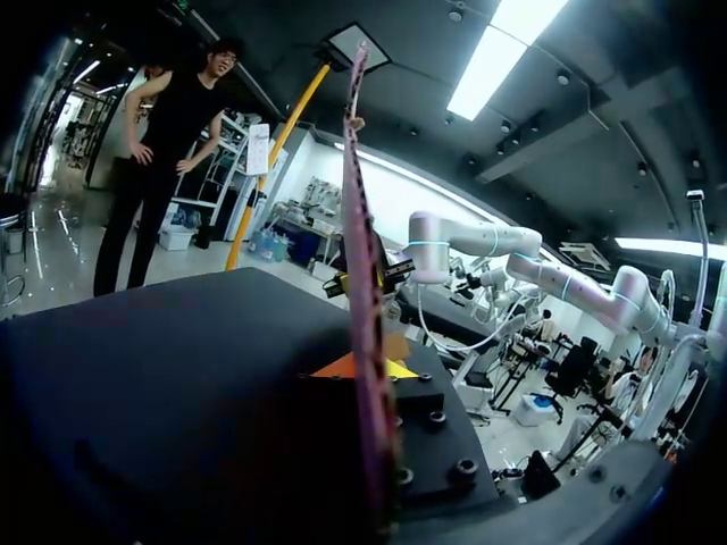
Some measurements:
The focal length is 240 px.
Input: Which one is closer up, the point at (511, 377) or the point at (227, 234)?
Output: point at (511, 377)
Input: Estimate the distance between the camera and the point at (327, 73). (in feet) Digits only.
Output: 10.0
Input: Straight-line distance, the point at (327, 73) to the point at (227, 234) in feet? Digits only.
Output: 10.5
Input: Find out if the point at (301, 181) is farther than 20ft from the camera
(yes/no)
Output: no
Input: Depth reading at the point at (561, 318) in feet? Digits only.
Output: 13.4
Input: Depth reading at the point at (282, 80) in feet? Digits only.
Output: 10.0
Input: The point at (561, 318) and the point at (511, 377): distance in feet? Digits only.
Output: 13.1
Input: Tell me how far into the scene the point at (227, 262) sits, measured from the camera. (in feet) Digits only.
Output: 3.0
